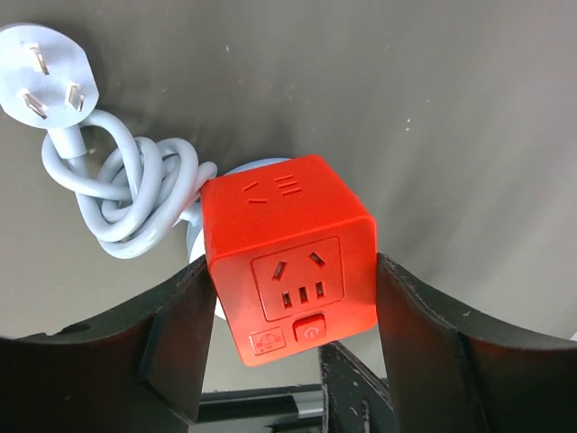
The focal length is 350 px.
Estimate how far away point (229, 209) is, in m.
0.14
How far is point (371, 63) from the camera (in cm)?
18.3
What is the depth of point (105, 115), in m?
0.15
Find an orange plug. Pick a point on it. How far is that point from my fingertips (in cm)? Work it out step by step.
Where the fingertips would meet: at (295, 262), depth ≈ 14.9 cm
Orange plug: at (291, 234), depth ≈ 11.8 cm
Forward = object depth - fingertip depth = 11.8 - 14.9 = -3.1 cm
Right of the fingertips ≈ -0.1 cm
Down from the fingertips ≈ -1.3 cm
Total distance = √(forward² + right² + down²) = √((-3.1)² + (-0.1)² + (-1.3)²) = 3.4 cm
